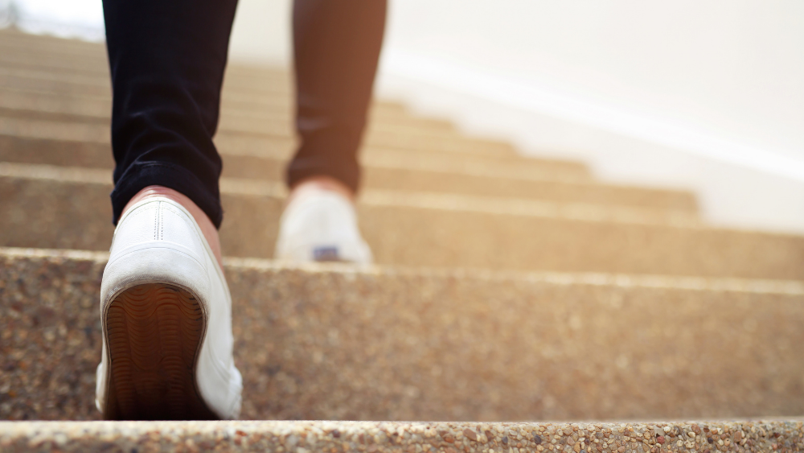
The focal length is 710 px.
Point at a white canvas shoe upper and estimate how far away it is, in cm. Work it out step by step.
Pixel: (186, 268)
Edge pixels: (136, 203), (231, 417)
Size in the image = sqrt((231 - 136)**2 + (417 - 203)**2) = 234 px
Physical size ~ 17.3 cm
Depth = focal length * physical size / size in the image = 710 * 17.3 / 234 = 52.5 cm
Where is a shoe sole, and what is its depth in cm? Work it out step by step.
Pixel: (154, 354)
Edge pixels: (153, 283), (156, 418)
Size in the image = sqrt((156 - 153)**2 + (418 - 283)**2) = 135 px
Physical size ~ 9.9 cm
Depth = focal length * physical size / size in the image = 710 * 9.9 / 135 = 52.1 cm
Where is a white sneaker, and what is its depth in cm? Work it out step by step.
Pixel: (165, 321)
Edge pixels: (153, 199), (174, 417)
Size in the image = sqrt((174 - 153)**2 + (417 - 199)**2) = 219 px
Physical size ~ 16.1 cm
Depth = focal length * physical size / size in the image = 710 * 16.1 / 219 = 52.2 cm
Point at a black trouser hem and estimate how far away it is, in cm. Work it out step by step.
Pixel: (168, 181)
Edge pixels: (117, 181), (219, 195)
Size in the image = sqrt((219 - 117)**2 + (195 - 181)**2) = 103 px
Physical size ~ 8.2 cm
Depth = focal length * physical size / size in the image = 710 * 8.2 / 103 = 56.5 cm
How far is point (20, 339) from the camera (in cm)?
64.5
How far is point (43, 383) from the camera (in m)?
0.639
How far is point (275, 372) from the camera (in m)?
0.722
